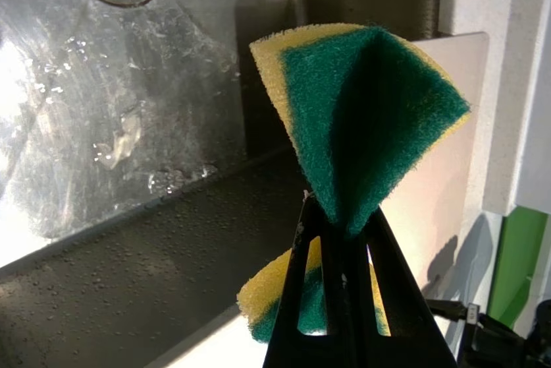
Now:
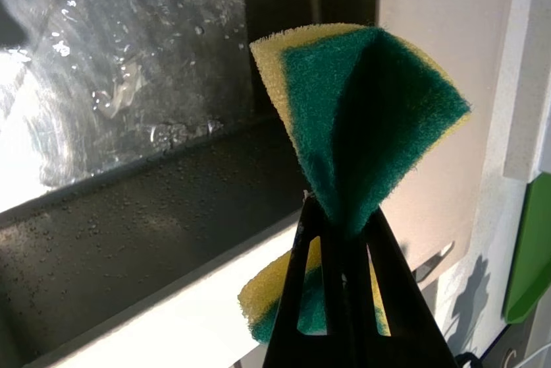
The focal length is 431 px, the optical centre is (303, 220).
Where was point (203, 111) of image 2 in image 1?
[199, 157]
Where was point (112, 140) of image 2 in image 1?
[112, 190]
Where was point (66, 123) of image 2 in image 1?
[68, 176]
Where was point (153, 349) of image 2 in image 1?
out of view
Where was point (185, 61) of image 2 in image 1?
[183, 110]
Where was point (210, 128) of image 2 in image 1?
[205, 173]
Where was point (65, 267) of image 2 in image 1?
[74, 325]
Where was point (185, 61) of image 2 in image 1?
[183, 111]
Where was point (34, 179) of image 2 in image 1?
[36, 233]
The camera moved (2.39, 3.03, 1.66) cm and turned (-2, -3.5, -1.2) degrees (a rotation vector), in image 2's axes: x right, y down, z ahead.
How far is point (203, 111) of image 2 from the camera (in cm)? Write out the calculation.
Same point in image 1: (199, 157)
Lens distortion: small
Corrected for the turn = (199, 157) rotated by (2, 3.5, 1.2) degrees = (227, 141)
Disparity in y = 141 - 111 = 30 px
Pixels from centre = 141 - 220 = -79 px
Depth = (focal length × move down - pixels from centre × move ahead) / disparity = (431 × 3.03 - (-79) × 1.66) / 30 = (1305.93 - (-131.14)) / 30 = 1437.07 / 30 = 47.9 cm
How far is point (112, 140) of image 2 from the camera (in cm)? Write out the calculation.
Same point in image 1: (112, 190)
Lens distortion: small
Corrected for the turn = (112, 190) rotated by (2, 3.5, 1.2) degrees = (143, 172)
Disparity in y = 172 - 140 = 32 px
Pixels from centre = 172 - 220 = -48 px
Depth = (focal length × move down - pixels from centre × move ahead) / disparity = (431 × 3.03 - (-48) × 1.66) / 32 = (1305.93 - (-79.68)) / 32 = 1385.61 / 32 = 43.3 cm
